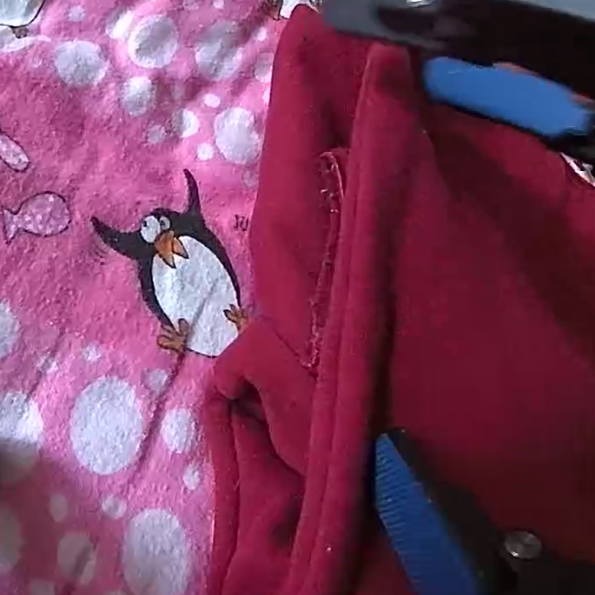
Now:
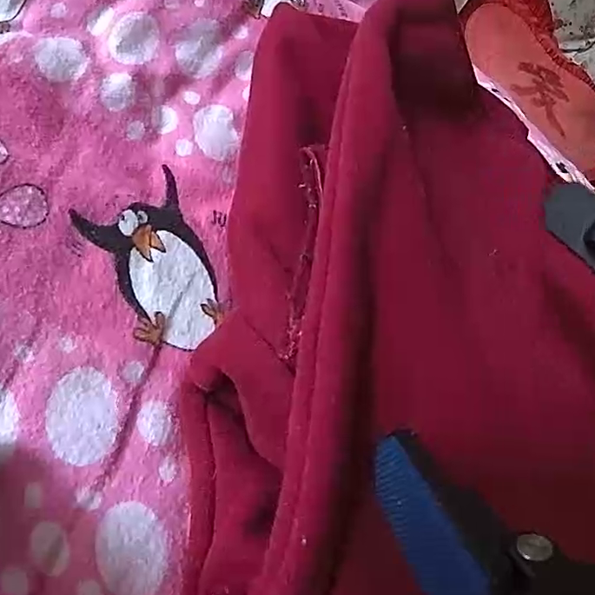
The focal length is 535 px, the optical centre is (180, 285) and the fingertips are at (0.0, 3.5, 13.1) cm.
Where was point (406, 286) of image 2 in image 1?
[426, 291]
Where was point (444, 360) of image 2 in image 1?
[460, 365]
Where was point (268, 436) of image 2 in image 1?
[293, 443]
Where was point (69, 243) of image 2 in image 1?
[91, 251]
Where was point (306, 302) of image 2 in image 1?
[328, 309]
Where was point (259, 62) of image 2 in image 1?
[279, 65]
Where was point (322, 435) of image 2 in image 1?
[344, 442]
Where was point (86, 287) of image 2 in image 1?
[109, 296]
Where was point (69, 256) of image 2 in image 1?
[92, 264]
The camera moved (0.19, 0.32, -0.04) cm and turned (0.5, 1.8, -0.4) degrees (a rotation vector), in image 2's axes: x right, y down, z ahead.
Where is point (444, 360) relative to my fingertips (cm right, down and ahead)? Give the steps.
Same point in image 1: (460, 365)
Lens distortion: too large to triangulate
Estimated depth: about 13.0 cm
Right of the camera: about 7.1 cm
Down from the camera: about 2.0 cm
From the fingertips = (right, down, depth) - fingertips = (7.1, 2.0, 13.0) - (0.0, 3.5, 13.1) = (7.1, -1.5, -0.1) cm
Between the fingers? no
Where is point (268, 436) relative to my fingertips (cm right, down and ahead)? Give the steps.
Same point in image 1: (293, 443)
Lens distortion: too large to triangulate
Estimated depth: about 12.9 cm
Right of the camera: about 2.2 cm
Down from the camera: about 3.8 cm
From the fingertips = (right, down, depth) - fingertips = (2.2, 3.8, 12.9) - (0.0, 3.5, 13.1) = (2.2, 0.3, -0.2) cm
Between the fingers? maybe
